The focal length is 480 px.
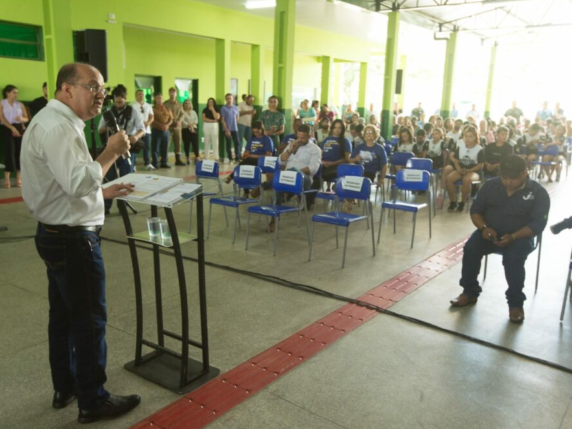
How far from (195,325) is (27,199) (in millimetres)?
1666

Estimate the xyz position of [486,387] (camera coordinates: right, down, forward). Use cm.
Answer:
(115, 99, 274)

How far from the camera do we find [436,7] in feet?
44.2

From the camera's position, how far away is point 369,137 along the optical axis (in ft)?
23.8

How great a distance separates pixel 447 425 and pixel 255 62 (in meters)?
13.0

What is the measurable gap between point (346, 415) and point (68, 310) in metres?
1.48

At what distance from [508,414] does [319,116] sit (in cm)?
1185

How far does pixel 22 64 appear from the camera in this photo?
8.99m

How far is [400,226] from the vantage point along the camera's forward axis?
666cm

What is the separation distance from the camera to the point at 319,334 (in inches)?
132

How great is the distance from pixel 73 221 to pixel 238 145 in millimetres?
10831

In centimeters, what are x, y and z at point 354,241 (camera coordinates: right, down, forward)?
(83, 33, 582)

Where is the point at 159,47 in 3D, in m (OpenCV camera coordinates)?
(-3.58, -4.70, 13.43)

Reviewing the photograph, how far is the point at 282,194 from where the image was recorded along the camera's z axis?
6.88m

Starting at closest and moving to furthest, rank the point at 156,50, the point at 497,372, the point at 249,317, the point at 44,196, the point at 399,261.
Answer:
the point at 44,196 < the point at 497,372 < the point at 249,317 < the point at 399,261 < the point at 156,50

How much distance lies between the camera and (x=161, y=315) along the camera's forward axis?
289 cm

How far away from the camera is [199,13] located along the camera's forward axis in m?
12.1

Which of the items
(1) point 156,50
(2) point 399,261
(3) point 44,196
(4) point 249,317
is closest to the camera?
(3) point 44,196

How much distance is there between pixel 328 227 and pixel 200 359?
382 cm

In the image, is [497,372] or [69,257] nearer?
[69,257]

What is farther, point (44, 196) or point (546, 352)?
point (546, 352)

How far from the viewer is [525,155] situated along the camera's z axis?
1042cm

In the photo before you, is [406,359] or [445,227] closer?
[406,359]
